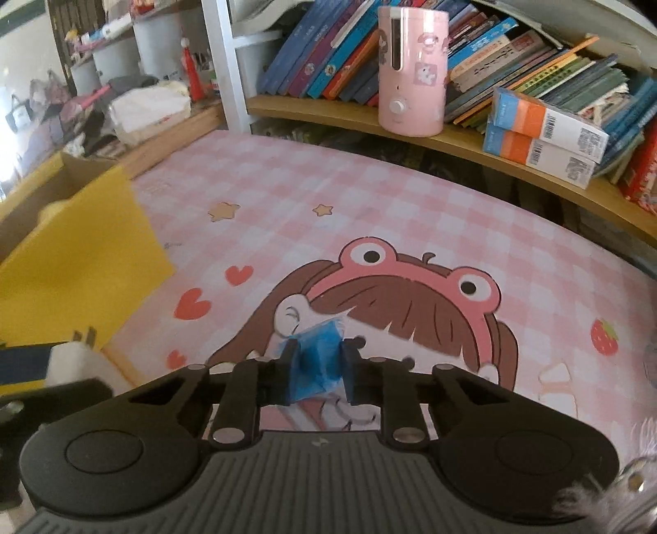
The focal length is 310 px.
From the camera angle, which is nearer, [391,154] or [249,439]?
[249,439]

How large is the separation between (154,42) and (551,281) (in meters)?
0.99

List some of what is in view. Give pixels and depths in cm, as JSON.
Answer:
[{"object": "pink humidifier", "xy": [412, 69], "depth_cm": 27.1}, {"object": "adapter", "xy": [76, 362], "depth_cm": 10.3}, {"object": "box", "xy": [78, 255], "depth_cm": 17.3}, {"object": "blue packet", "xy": [318, 367], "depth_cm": 13.2}, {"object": "pink checked mat", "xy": [369, 214], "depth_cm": 30.2}]

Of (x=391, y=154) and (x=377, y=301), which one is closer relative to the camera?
(x=377, y=301)

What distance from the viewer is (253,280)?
0.25 meters

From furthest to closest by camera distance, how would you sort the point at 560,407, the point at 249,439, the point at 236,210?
1. the point at 236,210
2. the point at 560,407
3. the point at 249,439

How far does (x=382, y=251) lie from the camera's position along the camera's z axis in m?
0.27

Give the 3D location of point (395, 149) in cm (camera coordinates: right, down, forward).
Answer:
(13.4, -21.8, 49.3)

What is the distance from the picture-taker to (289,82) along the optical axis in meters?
0.46

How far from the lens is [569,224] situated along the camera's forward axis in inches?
13.67

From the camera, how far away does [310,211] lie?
311mm

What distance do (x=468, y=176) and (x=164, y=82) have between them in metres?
0.54

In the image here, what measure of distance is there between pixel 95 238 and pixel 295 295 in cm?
16.4

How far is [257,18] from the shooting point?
1.138 feet

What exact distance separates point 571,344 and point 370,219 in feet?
0.73

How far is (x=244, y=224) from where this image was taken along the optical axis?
0.31 metres

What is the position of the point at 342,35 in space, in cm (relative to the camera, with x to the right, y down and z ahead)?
(3.5, -35.2, 35.2)

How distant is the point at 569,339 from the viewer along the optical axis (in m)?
0.18
